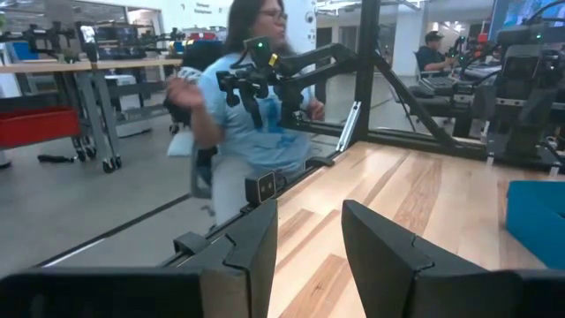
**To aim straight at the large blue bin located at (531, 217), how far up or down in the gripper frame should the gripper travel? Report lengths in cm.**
13.2 cm down

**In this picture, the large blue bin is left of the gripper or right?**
right

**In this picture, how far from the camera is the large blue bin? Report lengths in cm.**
35.1 cm

